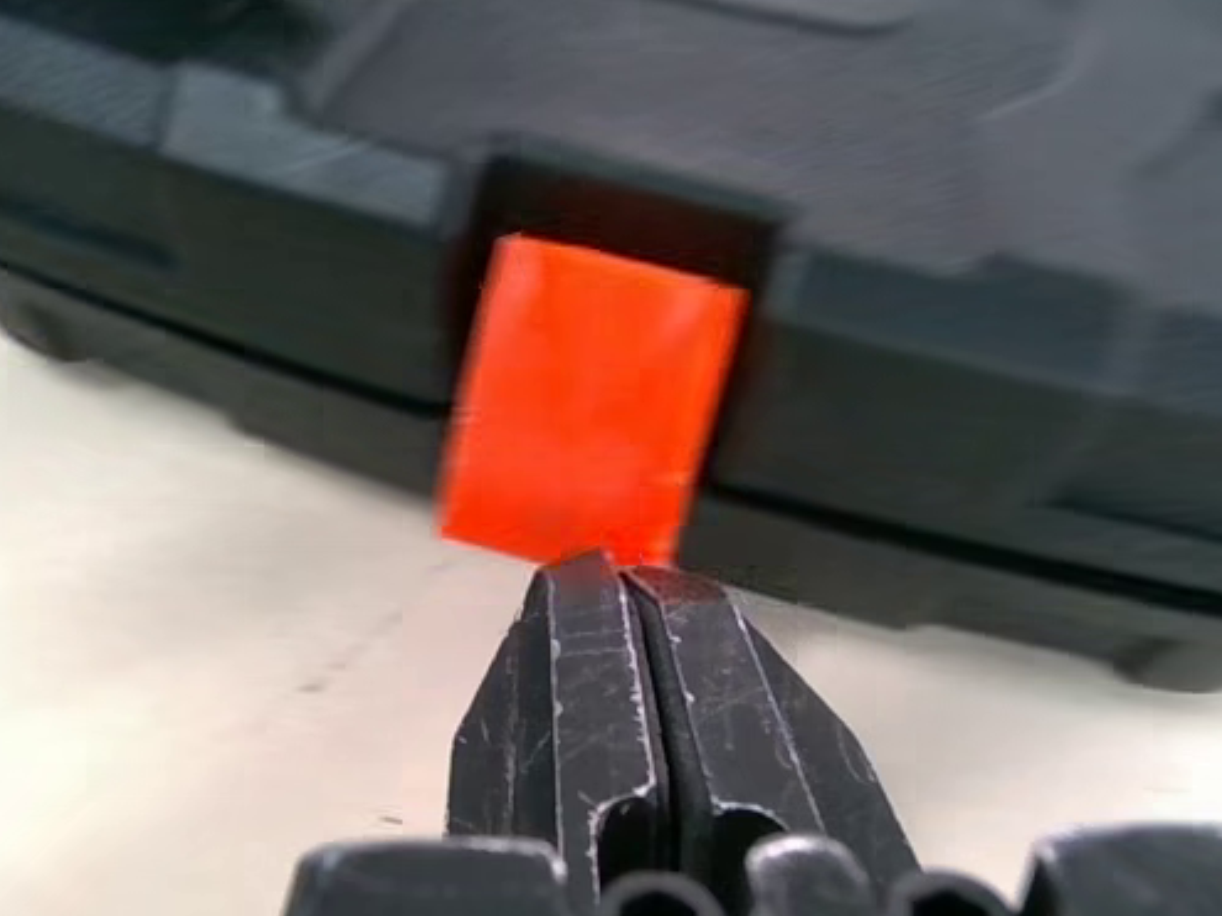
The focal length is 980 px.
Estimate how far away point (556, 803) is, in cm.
6.1
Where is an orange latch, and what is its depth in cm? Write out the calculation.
Location: (591, 433)
Endpoints: (459, 378), (707, 442)
Size in the image = √((707 − 459)² + (442 − 378)²) = 256 px
True size ≈ 2.8 cm
Depth = focal length × true size ÷ size in the image = 980 × 2.8 ÷ 256 = 10.7 cm
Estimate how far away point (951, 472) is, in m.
0.109
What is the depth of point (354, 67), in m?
0.110
